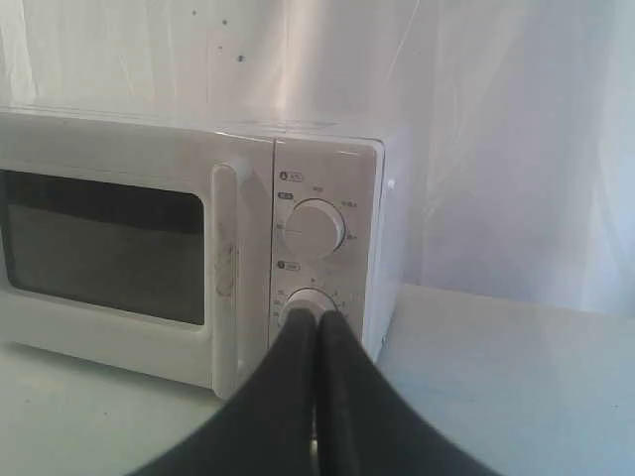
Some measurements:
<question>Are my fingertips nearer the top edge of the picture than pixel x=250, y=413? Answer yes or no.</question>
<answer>Yes.</answer>
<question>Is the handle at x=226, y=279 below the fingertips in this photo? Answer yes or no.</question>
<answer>No.</answer>
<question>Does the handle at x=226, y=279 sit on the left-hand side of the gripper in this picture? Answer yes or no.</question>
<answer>Yes</answer>
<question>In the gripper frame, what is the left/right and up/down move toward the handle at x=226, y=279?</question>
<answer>Shift 0.066 metres left and 0.106 metres down.</answer>
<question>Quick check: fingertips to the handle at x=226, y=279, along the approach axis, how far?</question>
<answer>It's 0.241 metres.</answer>
